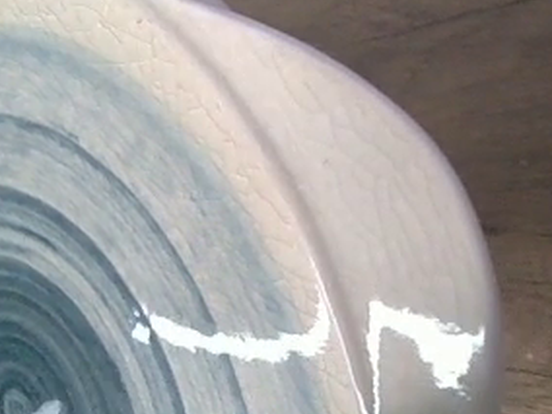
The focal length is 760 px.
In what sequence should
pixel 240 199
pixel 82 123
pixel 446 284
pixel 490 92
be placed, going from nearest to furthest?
pixel 446 284 < pixel 240 199 < pixel 82 123 < pixel 490 92

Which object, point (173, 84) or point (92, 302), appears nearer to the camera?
point (173, 84)

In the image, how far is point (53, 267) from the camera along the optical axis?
0.138 m

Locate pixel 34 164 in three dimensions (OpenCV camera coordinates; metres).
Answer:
(-0.040, -0.007, 0.135)

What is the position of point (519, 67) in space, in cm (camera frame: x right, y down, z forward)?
(7.8, -4.5, 23.6)

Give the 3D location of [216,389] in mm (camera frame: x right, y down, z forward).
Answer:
(-9, 28, 117)

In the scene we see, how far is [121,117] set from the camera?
4.60 inches

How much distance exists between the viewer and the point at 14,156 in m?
0.138

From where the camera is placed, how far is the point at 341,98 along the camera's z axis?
0.262ft

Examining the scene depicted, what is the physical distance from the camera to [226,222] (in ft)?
0.348

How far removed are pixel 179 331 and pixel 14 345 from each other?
1.75 inches

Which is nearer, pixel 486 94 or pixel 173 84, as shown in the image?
pixel 173 84

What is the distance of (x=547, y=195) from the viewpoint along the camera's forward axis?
8.77 inches

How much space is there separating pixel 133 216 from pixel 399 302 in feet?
0.189

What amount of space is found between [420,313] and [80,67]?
0.069 meters

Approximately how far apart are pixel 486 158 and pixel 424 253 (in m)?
0.178

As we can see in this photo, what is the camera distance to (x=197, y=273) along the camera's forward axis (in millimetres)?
115

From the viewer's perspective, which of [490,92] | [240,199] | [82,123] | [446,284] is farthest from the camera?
[490,92]

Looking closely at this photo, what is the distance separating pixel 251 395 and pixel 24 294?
0.054 metres

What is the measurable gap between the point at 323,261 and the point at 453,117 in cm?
19.0

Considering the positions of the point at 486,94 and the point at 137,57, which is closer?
the point at 137,57

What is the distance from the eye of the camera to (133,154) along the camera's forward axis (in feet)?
0.387

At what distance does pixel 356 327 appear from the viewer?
0.259 feet
